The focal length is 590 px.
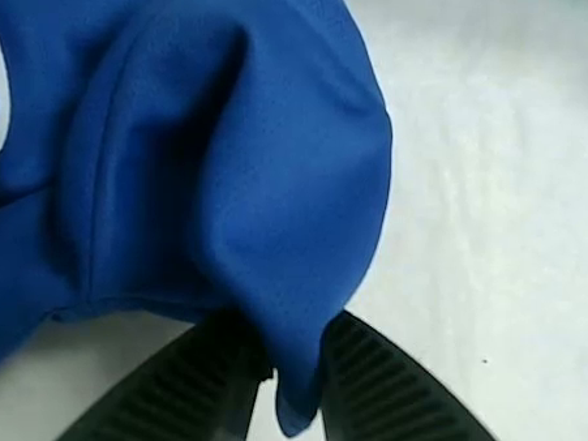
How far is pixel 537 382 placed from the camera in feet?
0.54

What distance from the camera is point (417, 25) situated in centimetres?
17.2

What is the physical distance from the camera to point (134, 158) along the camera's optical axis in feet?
0.39

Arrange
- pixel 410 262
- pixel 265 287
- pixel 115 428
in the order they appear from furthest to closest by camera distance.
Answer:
1. pixel 410 262
2. pixel 265 287
3. pixel 115 428

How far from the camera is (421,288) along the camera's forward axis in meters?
0.16

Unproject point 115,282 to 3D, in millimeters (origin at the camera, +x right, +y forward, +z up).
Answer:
(-37, 124, -13)

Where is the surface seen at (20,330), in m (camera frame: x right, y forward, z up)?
(-0.059, 0.130, -0.024)

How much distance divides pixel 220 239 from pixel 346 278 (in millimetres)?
31

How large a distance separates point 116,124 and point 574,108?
13.1cm

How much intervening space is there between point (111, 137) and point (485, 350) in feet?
0.37

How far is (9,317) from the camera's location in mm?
128

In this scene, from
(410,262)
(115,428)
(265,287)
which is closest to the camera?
(115,428)

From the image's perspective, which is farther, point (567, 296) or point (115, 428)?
point (567, 296)

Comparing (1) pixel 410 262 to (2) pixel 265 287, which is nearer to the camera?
(2) pixel 265 287

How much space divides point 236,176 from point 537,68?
111 mm

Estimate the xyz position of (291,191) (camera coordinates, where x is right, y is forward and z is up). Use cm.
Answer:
(-0.1, 11.7, 0.6)

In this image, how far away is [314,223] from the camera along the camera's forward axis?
12.0cm

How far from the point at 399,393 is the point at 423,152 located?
0.09 meters

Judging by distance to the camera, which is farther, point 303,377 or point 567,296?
point 567,296

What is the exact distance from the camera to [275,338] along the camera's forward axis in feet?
0.38

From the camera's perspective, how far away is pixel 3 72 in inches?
5.08

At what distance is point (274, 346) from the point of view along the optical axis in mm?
115
